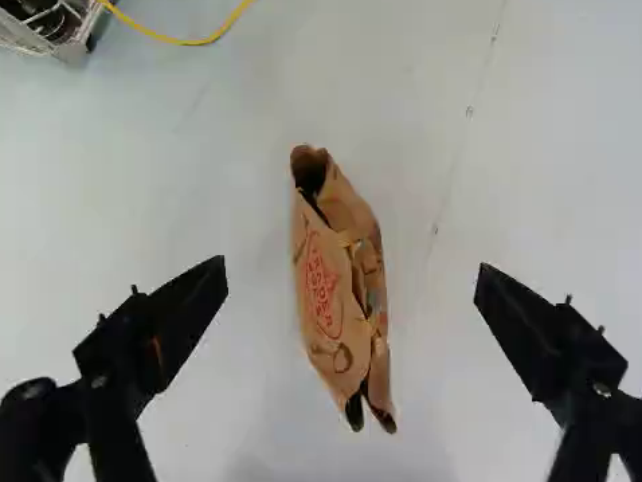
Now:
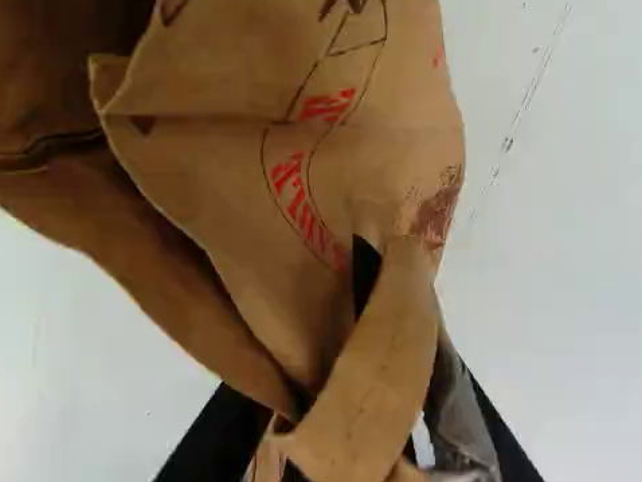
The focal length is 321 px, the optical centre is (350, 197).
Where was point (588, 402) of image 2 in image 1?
[524, 420]
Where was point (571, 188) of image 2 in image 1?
[477, 257]
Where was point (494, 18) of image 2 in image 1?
[417, 163]
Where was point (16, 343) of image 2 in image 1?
hidden
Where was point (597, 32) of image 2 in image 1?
[475, 168]
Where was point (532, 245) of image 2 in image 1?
[459, 295]
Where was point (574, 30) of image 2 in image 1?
[462, 168]
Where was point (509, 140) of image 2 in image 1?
[435, 228]
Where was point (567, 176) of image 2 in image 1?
[473, 249]
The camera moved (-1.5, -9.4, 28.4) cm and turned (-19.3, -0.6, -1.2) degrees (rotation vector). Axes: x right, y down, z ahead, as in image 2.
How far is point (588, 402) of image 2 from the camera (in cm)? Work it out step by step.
Same point in image 1: (524, 420)
Lens distortion: too large to triangulate
Depth ≈ 50.5 cm
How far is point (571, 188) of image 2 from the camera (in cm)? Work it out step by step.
Same point in image 1: (477, 257)
Lens distortion: small
With the camera's turn undone = (477, 257) rotated by (19.3, 0.6, 1.2) degrees = (480, 151)
Parallax in x = 480 - 571 = -91 px
Pixels from centre = 480 - 350 = 130 px
Depth = (focal length · move right - pixels from centre · move ahead) / parallax = (321 · (-1.5) - 130 · 28.4) / (-91) = (-481.5 - 3692) / (-91) = -4173.5 / (-91) = 45.9 cm
